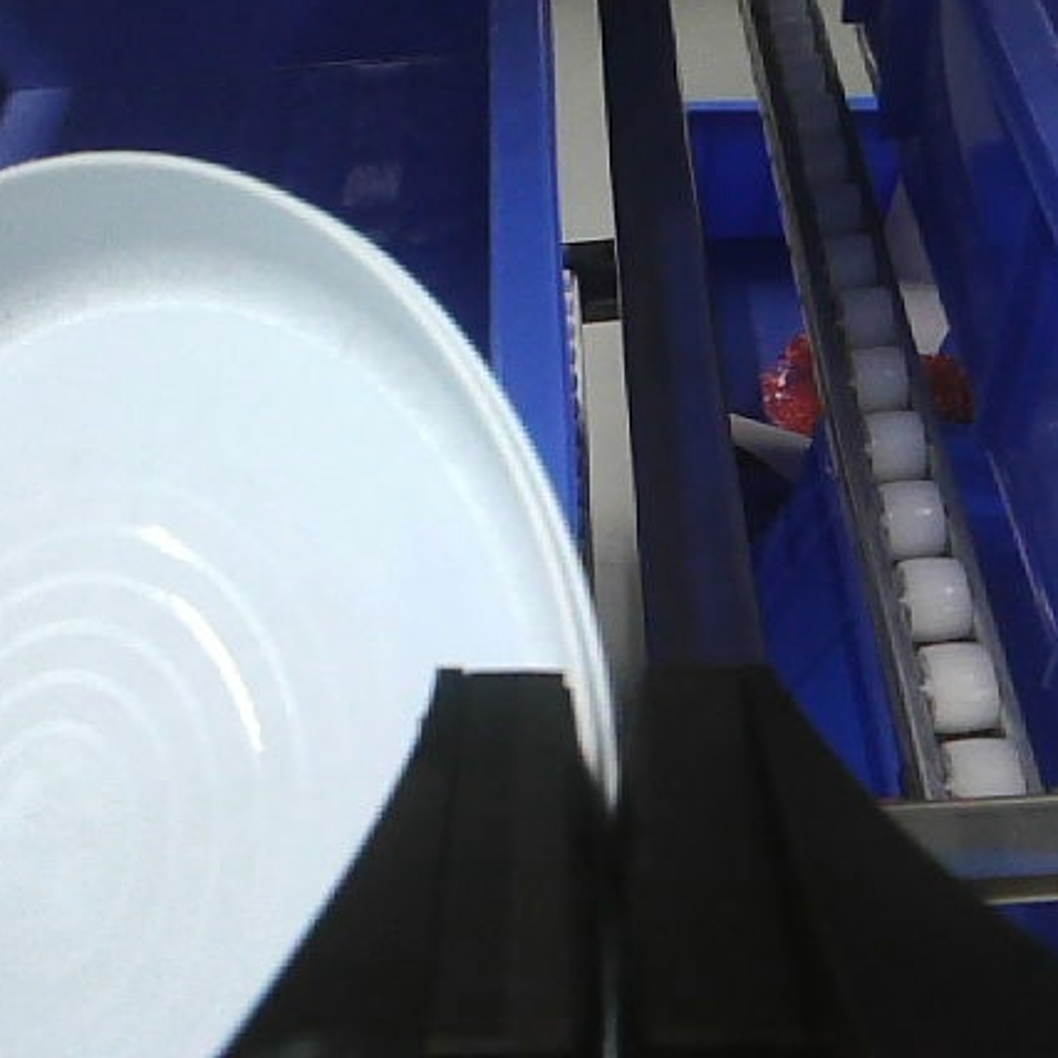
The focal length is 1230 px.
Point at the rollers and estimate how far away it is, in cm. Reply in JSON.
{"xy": [908, 526], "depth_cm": 45.9}
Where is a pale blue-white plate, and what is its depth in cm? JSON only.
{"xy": [130, 613], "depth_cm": 17.4}
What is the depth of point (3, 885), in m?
0.17
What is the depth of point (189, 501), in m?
0.17
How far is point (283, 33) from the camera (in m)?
0.63
